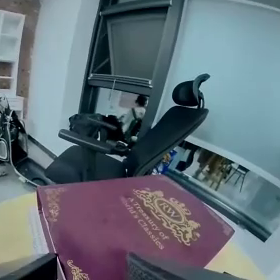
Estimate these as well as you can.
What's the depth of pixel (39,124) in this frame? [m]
1.891

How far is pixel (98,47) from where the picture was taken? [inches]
66.6

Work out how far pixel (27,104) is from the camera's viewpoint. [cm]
203.7

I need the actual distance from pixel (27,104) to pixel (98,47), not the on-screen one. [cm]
144.4

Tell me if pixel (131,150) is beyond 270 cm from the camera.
no

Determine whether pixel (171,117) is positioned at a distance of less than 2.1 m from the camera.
yes

